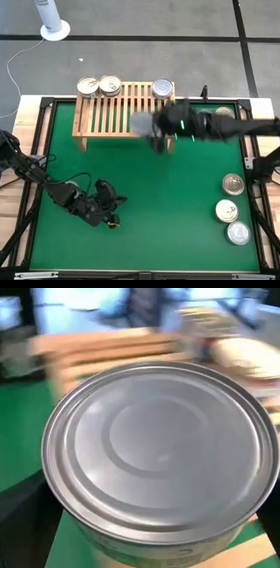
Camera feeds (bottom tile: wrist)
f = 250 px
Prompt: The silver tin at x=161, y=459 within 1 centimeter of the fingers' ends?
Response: No

